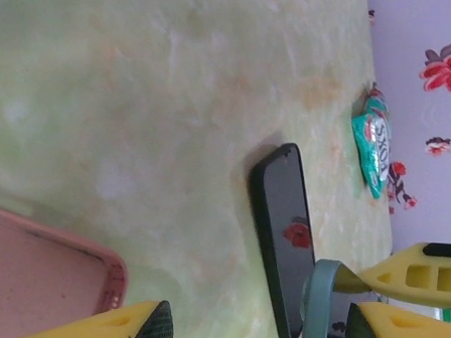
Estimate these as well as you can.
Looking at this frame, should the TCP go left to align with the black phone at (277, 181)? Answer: No.
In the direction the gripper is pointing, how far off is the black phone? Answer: Approximately 17.7 centimetres.
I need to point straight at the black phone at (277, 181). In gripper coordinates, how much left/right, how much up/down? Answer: 1.1 centimetres to the right / 7.3 centimetres down.
